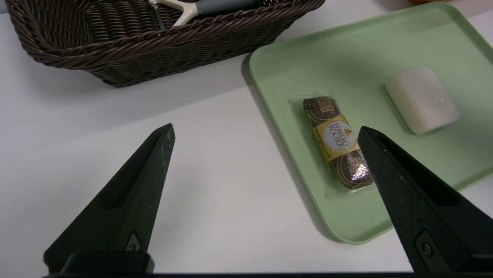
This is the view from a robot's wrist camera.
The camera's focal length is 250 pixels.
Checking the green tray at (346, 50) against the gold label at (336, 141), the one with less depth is the gold label.
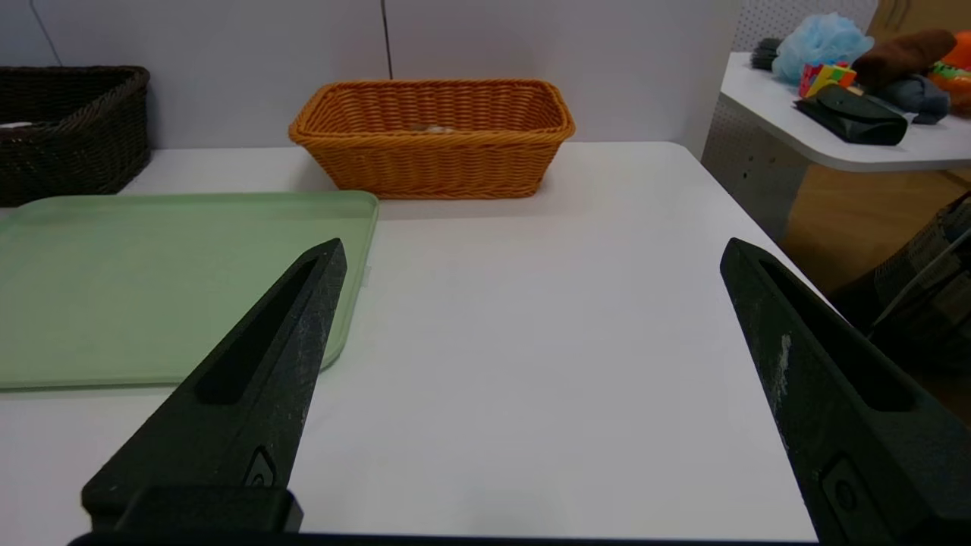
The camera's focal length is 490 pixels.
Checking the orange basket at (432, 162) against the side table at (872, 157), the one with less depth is the orange basket.
